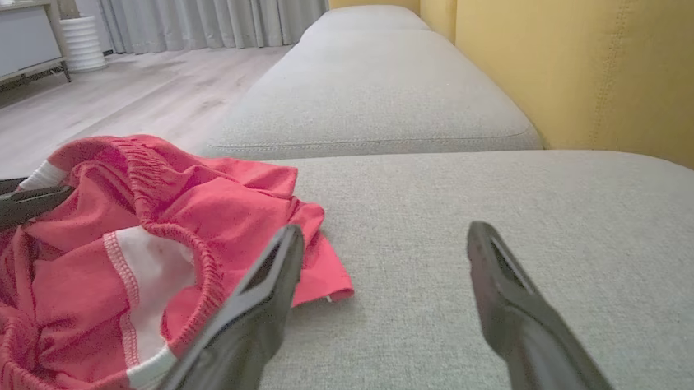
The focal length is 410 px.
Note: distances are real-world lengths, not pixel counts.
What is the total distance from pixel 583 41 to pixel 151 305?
1.970ft

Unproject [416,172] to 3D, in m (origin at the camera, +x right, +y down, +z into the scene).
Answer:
(0.070, -0.023, 0.402)

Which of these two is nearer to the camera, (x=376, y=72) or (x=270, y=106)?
(x=270, y=106)

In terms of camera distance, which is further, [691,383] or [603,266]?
[603,266]

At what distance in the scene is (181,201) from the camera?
232 millimetres

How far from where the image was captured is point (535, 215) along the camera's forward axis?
0.31 meters

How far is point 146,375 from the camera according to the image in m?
0.17

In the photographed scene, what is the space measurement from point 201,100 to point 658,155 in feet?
6.72

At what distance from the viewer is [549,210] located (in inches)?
12.56

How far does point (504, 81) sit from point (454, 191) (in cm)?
61.1

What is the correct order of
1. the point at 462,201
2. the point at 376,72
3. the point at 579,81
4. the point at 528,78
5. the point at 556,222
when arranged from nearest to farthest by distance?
the point at 556,222, the point at 462,201, the point at 579,81, the point at 528,78, the point at 376,72

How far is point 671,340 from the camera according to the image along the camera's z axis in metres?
0.20

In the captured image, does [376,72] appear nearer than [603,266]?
No

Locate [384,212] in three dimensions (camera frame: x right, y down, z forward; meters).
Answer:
(0.030, 0.014, 0.326)

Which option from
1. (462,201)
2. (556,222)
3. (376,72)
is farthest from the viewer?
(376,72)

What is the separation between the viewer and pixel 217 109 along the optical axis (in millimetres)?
1981

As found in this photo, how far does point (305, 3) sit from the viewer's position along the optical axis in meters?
3.41

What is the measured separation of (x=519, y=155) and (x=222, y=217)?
350mm

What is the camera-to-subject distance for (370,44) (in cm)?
113.8

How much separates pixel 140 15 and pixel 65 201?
3958 mm

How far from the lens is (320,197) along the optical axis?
14.02 inches

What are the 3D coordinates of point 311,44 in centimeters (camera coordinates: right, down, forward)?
(-10.7, -46.5, 127.3)

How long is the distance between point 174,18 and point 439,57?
10.642 feet
